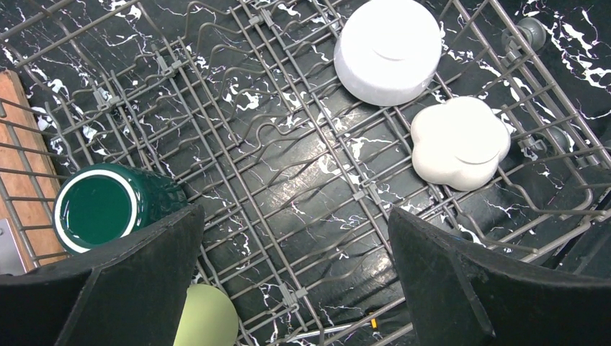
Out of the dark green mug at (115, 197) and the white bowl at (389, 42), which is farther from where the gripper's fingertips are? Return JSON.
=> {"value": "white bowl"}
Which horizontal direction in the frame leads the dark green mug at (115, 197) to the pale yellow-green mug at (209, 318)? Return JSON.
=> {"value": "right"}
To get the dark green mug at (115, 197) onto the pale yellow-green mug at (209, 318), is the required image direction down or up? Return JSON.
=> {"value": "down"}
